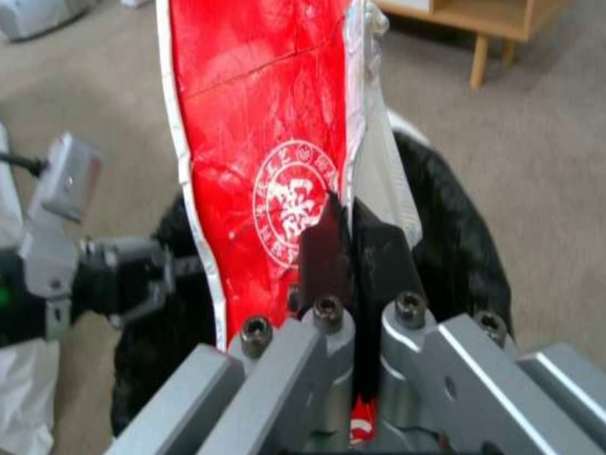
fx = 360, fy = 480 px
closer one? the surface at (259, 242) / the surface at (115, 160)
surface at (259, 242)
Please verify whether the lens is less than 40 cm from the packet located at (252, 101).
Yes.
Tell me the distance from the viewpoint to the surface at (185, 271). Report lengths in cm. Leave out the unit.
35.6
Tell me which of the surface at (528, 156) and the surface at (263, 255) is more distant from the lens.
surface at (528, 156)
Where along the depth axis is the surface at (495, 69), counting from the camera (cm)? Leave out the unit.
114.9
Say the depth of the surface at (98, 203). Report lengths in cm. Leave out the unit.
107.5
